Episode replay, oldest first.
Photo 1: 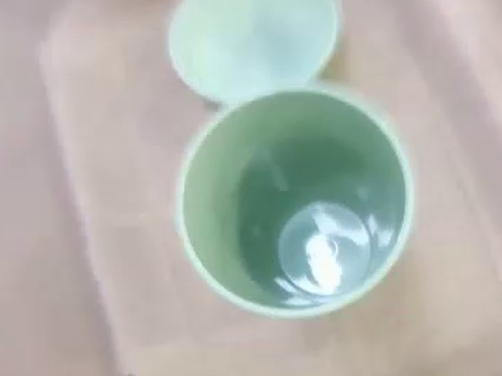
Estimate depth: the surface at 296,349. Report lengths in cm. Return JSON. {"estimate_cm": 31.5}
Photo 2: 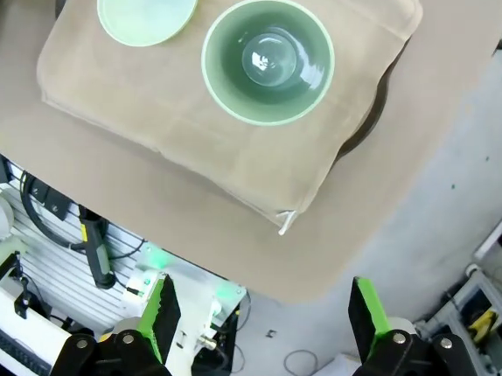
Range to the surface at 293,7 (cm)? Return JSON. {"estimate_cm": 18.8}
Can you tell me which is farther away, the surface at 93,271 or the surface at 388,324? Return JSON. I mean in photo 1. {"estimate": "surface at 93,271"}
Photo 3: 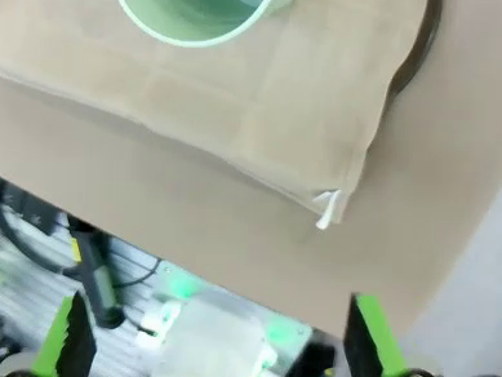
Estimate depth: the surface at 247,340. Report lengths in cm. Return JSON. {"estimate_cm": 63.0}
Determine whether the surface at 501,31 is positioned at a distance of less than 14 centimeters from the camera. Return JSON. {"estimate": false}
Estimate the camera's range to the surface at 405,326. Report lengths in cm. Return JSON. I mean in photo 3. {"estimate_cm": 44.1}
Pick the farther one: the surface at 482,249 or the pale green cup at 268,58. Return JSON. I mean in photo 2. {"estimate": "surface at 482,249"}
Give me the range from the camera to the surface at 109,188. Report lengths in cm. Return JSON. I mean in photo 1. {"estimate_cm": 36.8}
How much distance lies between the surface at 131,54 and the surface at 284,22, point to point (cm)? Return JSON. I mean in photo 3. {"estimate_cm": 13.8}
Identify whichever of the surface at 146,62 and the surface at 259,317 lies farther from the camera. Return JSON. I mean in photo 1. {"estimate": "surface at 146,62"}
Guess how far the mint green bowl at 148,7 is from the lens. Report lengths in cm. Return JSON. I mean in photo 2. {"estimate_cm": 30.0}
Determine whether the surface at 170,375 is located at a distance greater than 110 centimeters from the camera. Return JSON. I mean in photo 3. {"estimate": false}
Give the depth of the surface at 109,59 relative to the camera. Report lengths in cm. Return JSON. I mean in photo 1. {"estimate_cm": 39.8}
